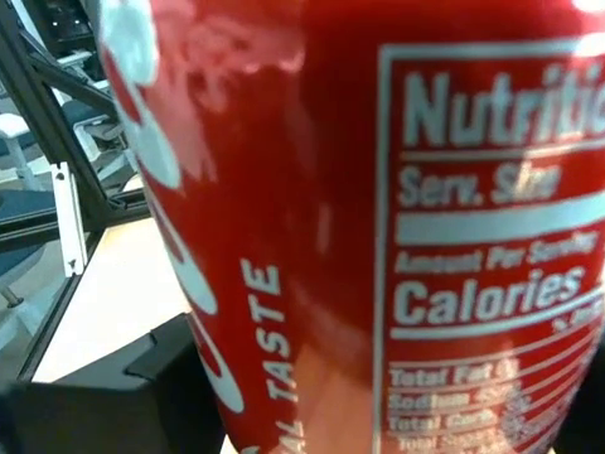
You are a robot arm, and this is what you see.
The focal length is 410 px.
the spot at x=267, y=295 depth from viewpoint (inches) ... 2.0
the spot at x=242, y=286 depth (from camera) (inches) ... 2.0
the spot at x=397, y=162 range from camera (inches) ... 1.5
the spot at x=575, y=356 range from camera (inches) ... 2.1
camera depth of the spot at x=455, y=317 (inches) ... 1.8
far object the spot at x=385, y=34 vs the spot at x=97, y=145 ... spot at x=97, y=145
